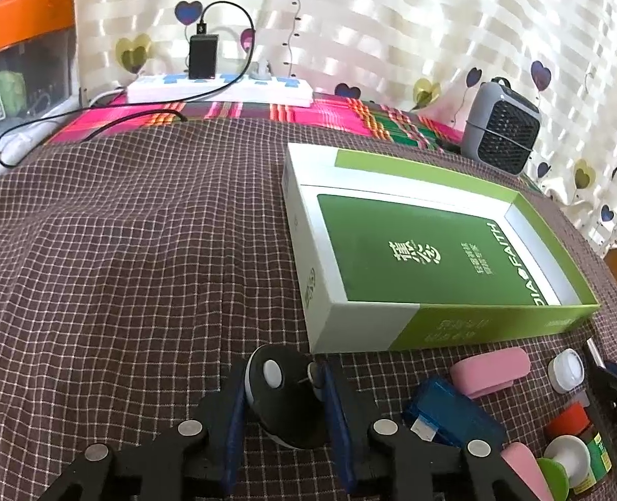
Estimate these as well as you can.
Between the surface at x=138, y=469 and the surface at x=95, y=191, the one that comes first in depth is the surface at x=138, y=469.
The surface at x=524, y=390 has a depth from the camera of 141 mm.
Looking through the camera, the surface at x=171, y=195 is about 203 mm away.
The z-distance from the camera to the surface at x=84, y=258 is 146 mm.
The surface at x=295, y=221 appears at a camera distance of 173 mm.
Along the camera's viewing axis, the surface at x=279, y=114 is 361 mm out.
